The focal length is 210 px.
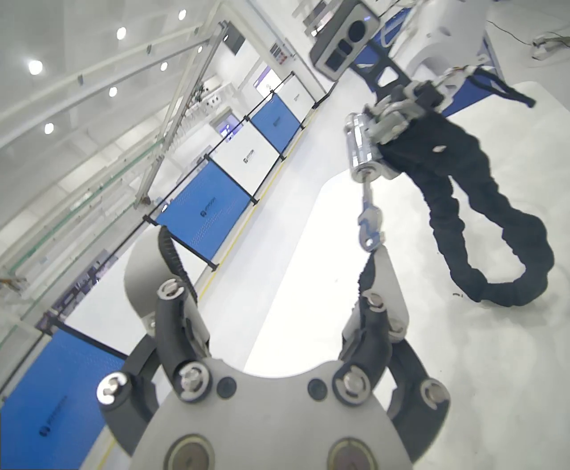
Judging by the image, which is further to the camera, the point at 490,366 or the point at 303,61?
the point at 303,61

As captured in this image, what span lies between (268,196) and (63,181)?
4.40 m

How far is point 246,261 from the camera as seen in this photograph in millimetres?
2424

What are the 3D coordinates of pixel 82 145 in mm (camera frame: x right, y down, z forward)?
(-4002, -1960, 4233)

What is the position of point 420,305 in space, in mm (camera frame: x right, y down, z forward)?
(210, 95, 293)

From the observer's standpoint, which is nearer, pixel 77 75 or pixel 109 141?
pixel 77 75

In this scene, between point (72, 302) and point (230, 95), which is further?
point (230, 95)

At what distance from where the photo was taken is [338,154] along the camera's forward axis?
8.490 ft

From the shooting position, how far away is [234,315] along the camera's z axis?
1.85 metres

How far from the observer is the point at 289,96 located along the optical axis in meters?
4.77

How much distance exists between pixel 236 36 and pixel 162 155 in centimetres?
337.1

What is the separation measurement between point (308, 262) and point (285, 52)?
18.777ft

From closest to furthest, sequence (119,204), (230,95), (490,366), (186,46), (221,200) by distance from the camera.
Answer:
1. (490,366)
2. (221,200)
3. (186,46)
4. (119,204)
5. (230,95)

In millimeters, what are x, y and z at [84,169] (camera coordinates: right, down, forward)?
(-4149, -1524, 4480)

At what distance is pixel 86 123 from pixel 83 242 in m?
2.44

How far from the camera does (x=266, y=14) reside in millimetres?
4068

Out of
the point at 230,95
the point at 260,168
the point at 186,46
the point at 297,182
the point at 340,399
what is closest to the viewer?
the point at 340,399

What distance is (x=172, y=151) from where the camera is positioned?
5435 mm

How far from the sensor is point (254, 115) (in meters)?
4.13

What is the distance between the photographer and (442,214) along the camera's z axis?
175mm

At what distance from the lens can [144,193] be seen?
212.44 inches

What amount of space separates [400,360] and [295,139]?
516.8 cm

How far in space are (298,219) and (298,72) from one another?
443.1 centimetres
